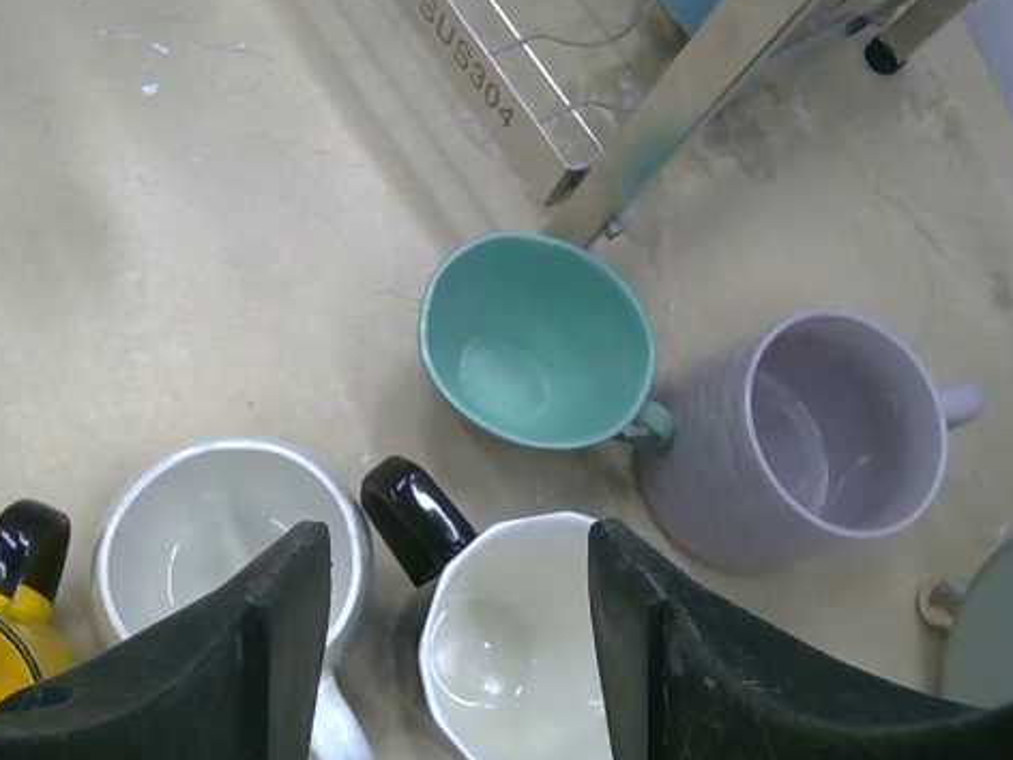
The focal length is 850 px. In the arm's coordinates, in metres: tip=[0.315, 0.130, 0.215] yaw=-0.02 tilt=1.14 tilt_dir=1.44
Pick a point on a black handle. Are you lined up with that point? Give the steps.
Black handle: pixel (415, 516)
Going straight down, the gripper lands at: (375, 588)
Error right in the image ≈ 0.010 m
Error up in the image ≈ 0.020 m
Image right, in the arm's axes = (cos(yaw), sin(yaw)) = (cos(-0.02), sin(-0.02)) = (1.000, -0.020)
Image up, in the arm's axes = (-sin(yaw), cos(yaw)) = (0.020, 1.000)
Move = error right · image right + error up · image up = 0.010 · (1.000, -0.020) + 0.020 · (0.020, 1.000) = (0.010, 0.020) m
New position = tip + move = (0.315, 0.130) + (0.010, 0.020) = (0.325, 0.150) m
Distance to move = √(0.010² + 0.020²) = 0.022 m
Lined up (within 0.02 m)? 0.022 ≥ 0.02, so no
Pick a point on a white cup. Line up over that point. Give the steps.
White cup: pixel (196, 520)
Going straight down, the gripper lands at: (375, 588)
Error right in the image ≈ -0.061 m
Error up in the image ≈ 0.028 m
Image right, in the arm's axes = (cos(yaw), sin(yaw)) = (cos(-0.02), sin(-0.02)) = (1.000, -0.020)
Image up, in the arm's axes = (-sin(yaw), cos(yaw)) = (0.020, 1.000)
Move = error right · image right + error up · image up = -0.061 · (1.000, -0.020) + 0.028 · (0.020, 1.000) = (-0.060, 0.029) m
New position = tip + move = (0.315, 0.130) + (-0.060, 0.029) = (0.255, 0.159) m
Distance to move = √((-0.060)² + 0.029²) = 0.067 m
Lined up already (within 0.02 m)? 0.067 ≥ 0.02, so no
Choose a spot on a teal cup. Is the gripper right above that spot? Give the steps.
Teal cup: pixel (539, 340)
Going straight down, the gripper lands at: (375, 588)
Error right in the image ≈ 0.079 m
Error up in the image ≈ 0.115 m
Image right, in the arm's axes = (cos(yaw), sin(yaw)) = (cos(-0.02), sin(-0.02)) = (1.000, -0.020)
Image up, in the arm's axes = (-sin(yaw), cos(yaw)) = (0.020, 1.000)
Move = error right · image right + error up · image up = 0.079 · (1.000, -0.020) + 0.115 · (0.020, 1.000) = (0.081, 0.113) m
New position = tip + move = (0.315, 0.130) + (0.081, 0.113) = (0.396, 0.243) m
Distance to move = √(0.081² + 0.113²) = 0.139 m
Lined up (within 0.02 m)? 0.139 ≥ 0.02, so no
